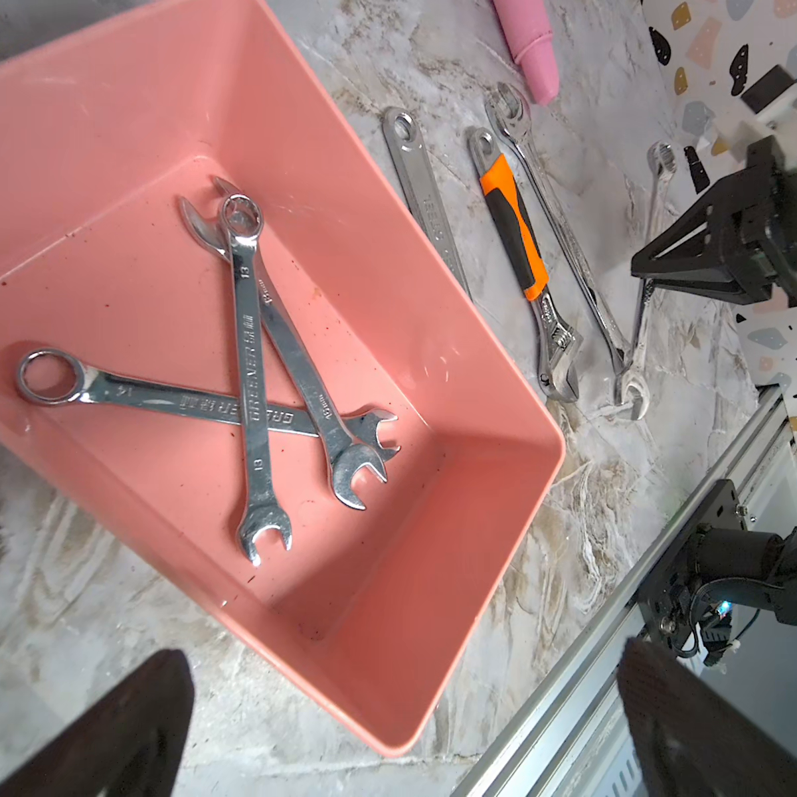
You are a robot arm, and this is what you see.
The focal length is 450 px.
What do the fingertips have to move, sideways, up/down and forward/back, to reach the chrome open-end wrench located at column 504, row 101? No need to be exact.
8 centimetres right; 14 centimetres up; 36 centimetres forward
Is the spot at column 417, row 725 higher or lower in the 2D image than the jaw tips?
lower
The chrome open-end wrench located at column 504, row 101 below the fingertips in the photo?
no
